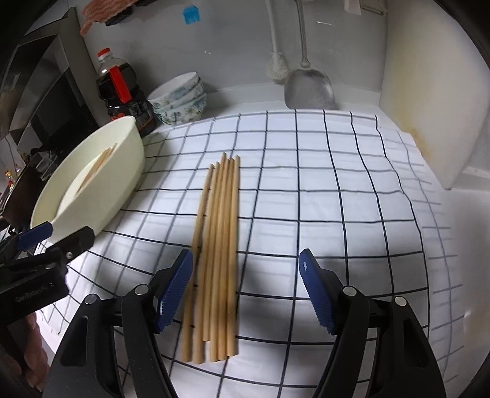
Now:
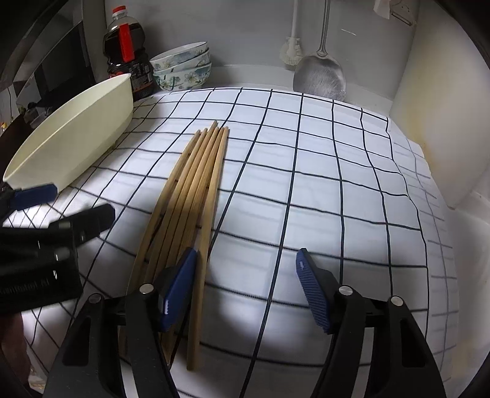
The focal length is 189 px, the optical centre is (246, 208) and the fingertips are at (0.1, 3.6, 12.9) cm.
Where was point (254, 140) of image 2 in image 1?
[262, 166]
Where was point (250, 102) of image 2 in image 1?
[250, 128]
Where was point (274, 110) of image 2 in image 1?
[273, 132]
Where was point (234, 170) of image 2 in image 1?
[250, 198]
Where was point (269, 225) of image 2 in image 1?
[285, 241]
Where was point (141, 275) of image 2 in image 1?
[192, 296]
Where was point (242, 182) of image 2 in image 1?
[258, 208]
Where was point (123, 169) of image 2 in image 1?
[153, 210]
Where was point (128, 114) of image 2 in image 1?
[142, 155]
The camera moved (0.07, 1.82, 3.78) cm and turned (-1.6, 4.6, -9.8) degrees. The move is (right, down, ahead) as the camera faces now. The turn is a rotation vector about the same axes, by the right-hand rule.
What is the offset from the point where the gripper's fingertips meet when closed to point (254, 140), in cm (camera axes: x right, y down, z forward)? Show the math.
Match in image 1: (262, 166)
Lens distortion: too large to triangulate
Estimated depth ≈ 20.4 cm
Right of the camera ≈ 1.0 cm
Down from the camera ≈ -7.8 cm
Offset = (right, down, depth) - fingertips = (1.0, -7.8, 20.4) - (0.1, 3.6, 12.9) = (0.9, -11.4, 7.5) cm
Is that point where the fingertips would close? no
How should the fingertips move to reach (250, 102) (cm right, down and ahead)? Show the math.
Match in image 1: (250, 128)
Lens distortion: too large to triangulate
Estimated depth ≈ 24.2 cm
Right of the camera ≈ 0.6 cm
Down from the camera ≈ -15.4 cm
Offset = (right, down, depth) - fingertips = (0.6, -15.4, 24.2) - (0.1, 3.6, 12.9) = (0.5, -19.0, 11.3) cm
Is that point where the fingertips would close? no
